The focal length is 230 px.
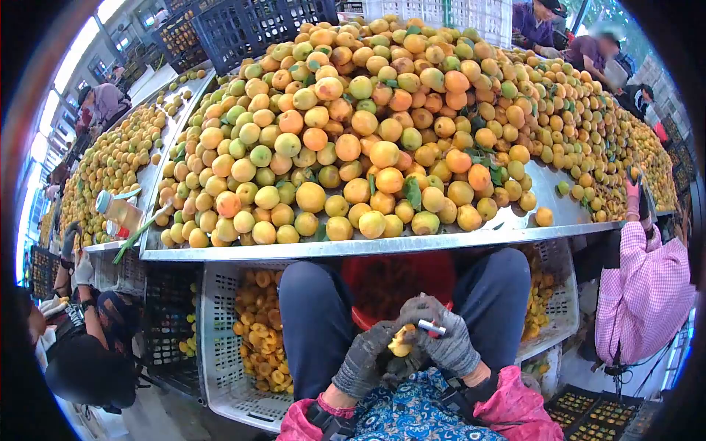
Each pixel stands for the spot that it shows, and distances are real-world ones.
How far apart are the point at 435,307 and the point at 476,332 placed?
5.13 inches

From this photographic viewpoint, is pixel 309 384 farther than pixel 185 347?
No

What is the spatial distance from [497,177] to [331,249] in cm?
38.3

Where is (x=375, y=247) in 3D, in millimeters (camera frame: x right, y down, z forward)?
(23, 22, 378)

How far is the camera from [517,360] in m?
0.444

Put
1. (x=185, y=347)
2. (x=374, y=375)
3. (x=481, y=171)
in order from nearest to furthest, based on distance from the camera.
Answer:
(x=374, y=375)
(x=481, y=171)
(x=185, y=347)

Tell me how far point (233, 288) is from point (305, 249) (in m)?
0.521

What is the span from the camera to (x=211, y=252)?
40.1cm

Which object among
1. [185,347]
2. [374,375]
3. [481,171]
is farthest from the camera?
[185,347]

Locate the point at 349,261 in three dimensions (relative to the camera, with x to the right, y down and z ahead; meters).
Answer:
(-0.034, 0.072, 0.609)

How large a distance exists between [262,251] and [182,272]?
28.39 inches

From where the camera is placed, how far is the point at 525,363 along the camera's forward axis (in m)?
0.588

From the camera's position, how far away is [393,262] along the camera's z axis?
0.764 m

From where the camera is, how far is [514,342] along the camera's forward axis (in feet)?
1.016

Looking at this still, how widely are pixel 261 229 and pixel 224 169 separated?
16.1 cm

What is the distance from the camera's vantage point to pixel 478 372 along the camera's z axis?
26.2cm

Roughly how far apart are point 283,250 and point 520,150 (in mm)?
565

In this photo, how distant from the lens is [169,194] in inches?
16.92

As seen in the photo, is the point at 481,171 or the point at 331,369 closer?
the point at 331,369

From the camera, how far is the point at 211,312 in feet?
1.868

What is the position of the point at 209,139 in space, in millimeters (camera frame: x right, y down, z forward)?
(-333, -208, 380)

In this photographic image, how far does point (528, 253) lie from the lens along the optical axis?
68.1 centimetres
